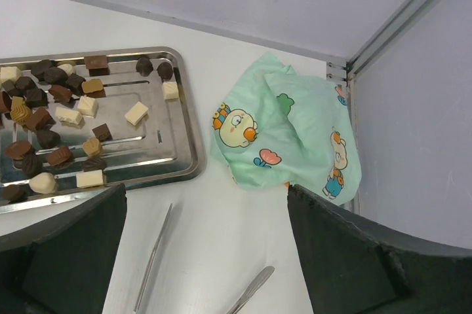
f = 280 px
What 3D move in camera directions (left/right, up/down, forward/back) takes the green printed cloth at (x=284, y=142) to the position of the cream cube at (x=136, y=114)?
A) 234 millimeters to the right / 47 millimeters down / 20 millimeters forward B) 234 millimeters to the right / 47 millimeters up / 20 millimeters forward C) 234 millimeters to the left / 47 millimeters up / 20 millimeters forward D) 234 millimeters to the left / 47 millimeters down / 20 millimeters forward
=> C
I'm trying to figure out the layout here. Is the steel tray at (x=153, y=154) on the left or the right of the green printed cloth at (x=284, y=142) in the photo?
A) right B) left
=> B
